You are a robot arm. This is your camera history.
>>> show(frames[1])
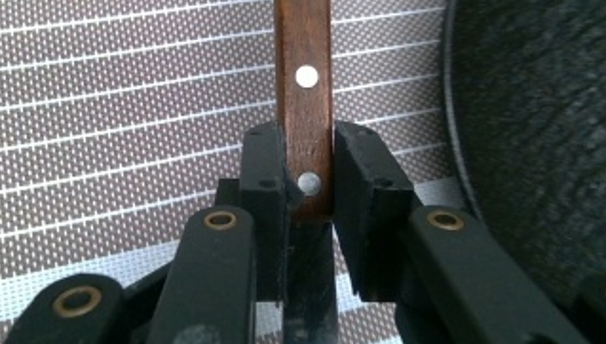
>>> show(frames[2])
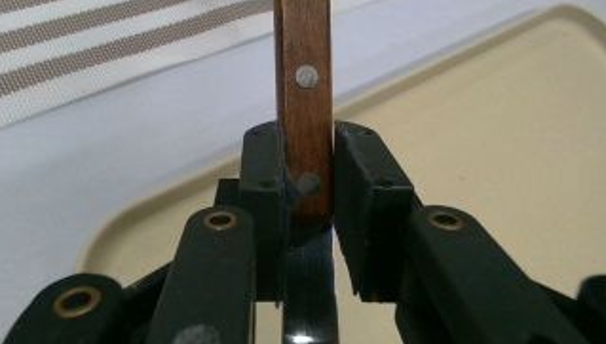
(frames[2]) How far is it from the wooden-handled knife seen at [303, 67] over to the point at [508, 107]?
Close to 20.6 centimeters.
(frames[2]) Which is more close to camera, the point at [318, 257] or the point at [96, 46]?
The point at [318, 257] is nearer the lens.
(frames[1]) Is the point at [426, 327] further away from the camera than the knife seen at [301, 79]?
No
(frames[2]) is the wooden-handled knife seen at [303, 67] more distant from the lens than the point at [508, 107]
No
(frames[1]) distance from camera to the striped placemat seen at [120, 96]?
12.7 centimeters.
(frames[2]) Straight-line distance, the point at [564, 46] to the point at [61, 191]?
About 33.1 centimeters.
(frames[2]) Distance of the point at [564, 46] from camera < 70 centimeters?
Yes
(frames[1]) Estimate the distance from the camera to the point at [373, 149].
8.9 centimeters, roughly.
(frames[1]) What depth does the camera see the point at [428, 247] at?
That's 6.7 centimeters.
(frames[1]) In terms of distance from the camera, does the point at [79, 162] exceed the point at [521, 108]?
No
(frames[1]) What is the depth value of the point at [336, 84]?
I'd estimate 14.6 centimeters.
